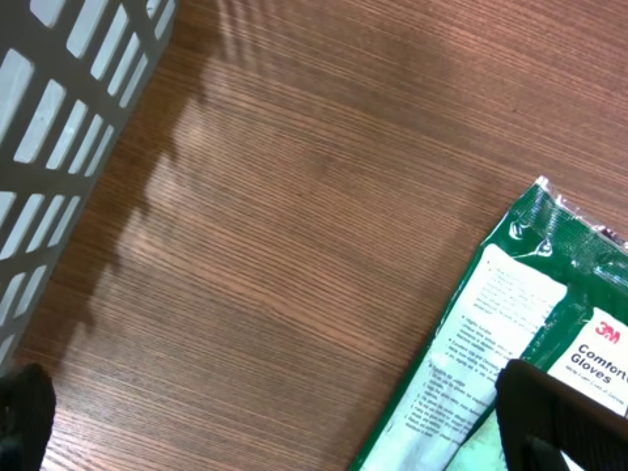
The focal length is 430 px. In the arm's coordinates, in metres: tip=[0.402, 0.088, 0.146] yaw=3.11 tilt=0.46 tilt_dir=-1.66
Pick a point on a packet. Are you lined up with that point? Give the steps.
Packet: at (564, 302)
Going straight down, the gripper lands at: (267, 294)
Gap right in the image ≈ 0.173 m
Gap up in the image ≈ -0.003 m
Image right, in the arm's axes = (cos(yaw), sin(yaw)) = (cos(3.11), sin(3.11)) = (-1.000, 0.032)
Image up, in the arm's axes = (-sin(yaw), cos(yaw)) = (-0.032, -1.000)
Move = gap right × image right + gap up × image up = 0.173 × (-1.000, 0.032) + (-0.003) × (-0.032, -1.000) = (-0.173, 0.009) m
Target = tip + move = (0.402, 0.088) + (-0.173, 0.009) = (0.229, 0.097) m
Distance to move = √((-0.173)² + 0.009²) = 0.173 m
Lined up (within 0.02 m)? 0.173 ≥ 0.02, so no
